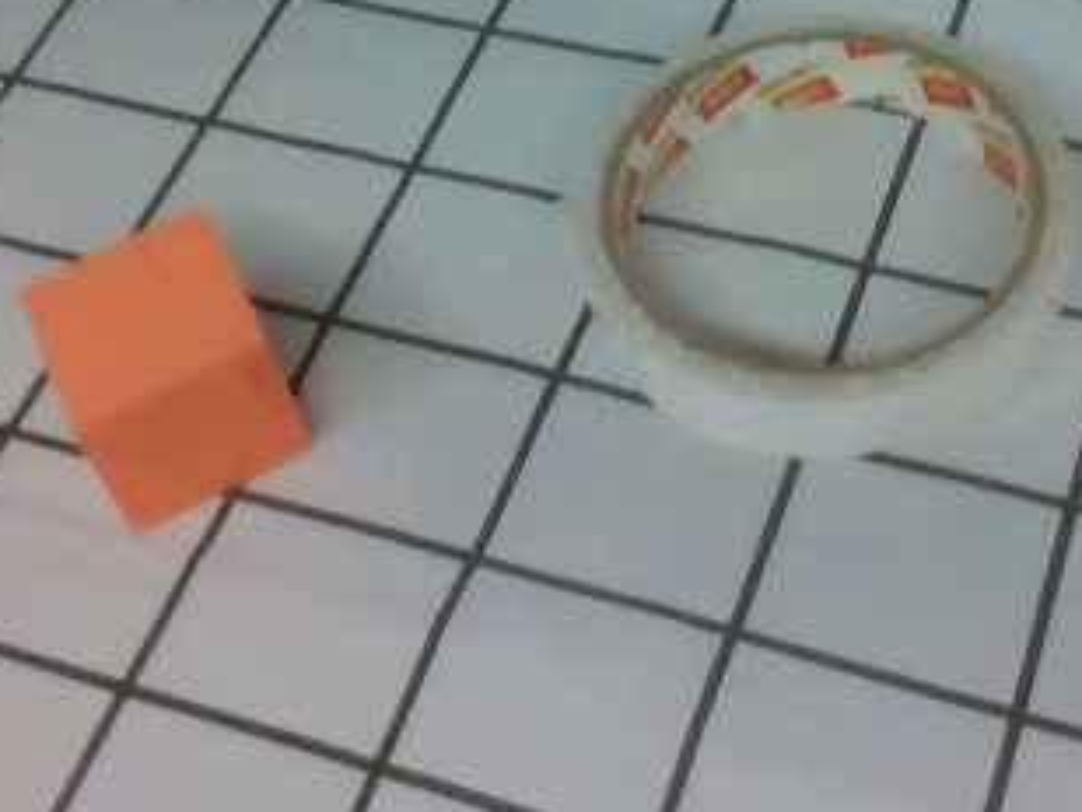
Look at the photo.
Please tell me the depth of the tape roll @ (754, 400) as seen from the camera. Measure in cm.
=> 37.1
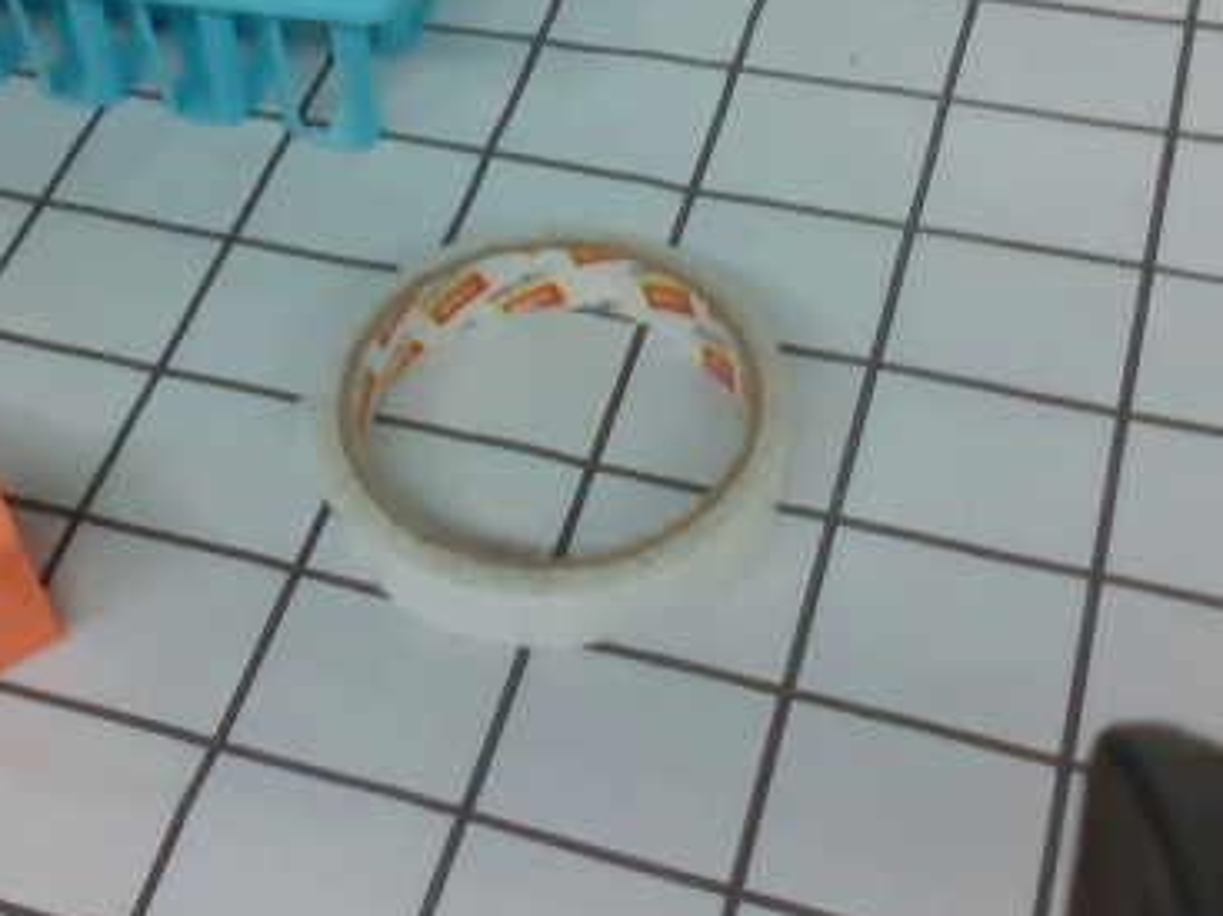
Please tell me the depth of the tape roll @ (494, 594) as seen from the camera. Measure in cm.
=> 37.0
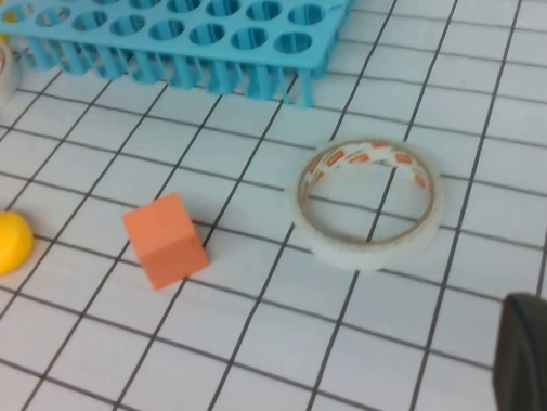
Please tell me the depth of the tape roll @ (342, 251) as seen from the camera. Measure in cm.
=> 37.3
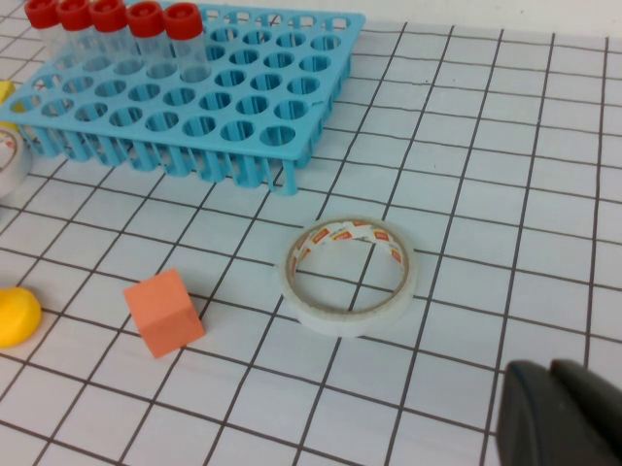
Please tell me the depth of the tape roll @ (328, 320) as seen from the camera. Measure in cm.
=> 37.3
